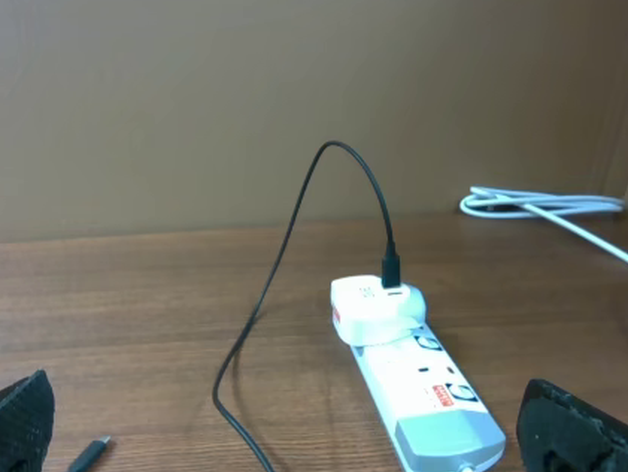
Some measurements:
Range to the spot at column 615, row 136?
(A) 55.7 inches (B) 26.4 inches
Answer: B
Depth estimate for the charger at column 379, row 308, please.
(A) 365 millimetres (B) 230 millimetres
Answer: A
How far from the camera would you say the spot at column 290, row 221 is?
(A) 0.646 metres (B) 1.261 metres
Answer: A
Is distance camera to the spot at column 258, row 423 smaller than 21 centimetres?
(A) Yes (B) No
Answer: B
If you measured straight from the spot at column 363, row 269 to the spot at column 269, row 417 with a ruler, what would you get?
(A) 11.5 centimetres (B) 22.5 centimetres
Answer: B
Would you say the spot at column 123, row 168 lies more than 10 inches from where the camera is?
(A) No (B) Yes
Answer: B
